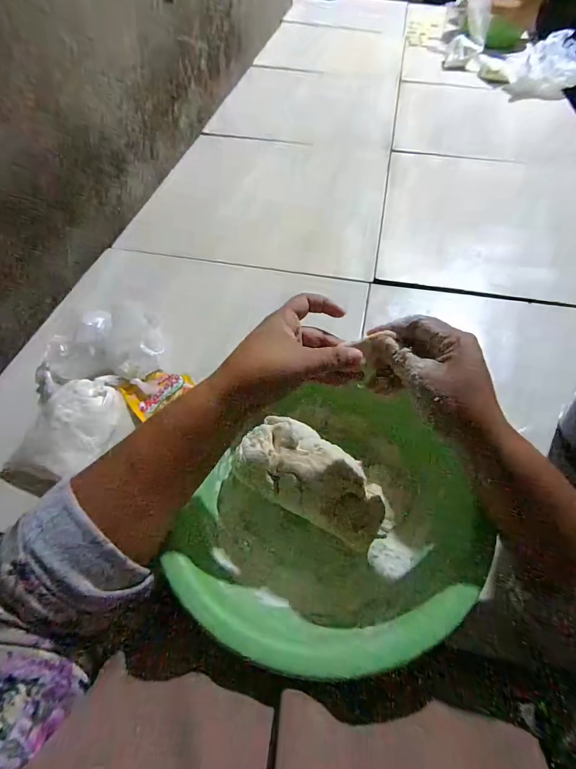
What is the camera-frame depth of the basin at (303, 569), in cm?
36.7
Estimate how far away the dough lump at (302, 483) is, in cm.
38.6
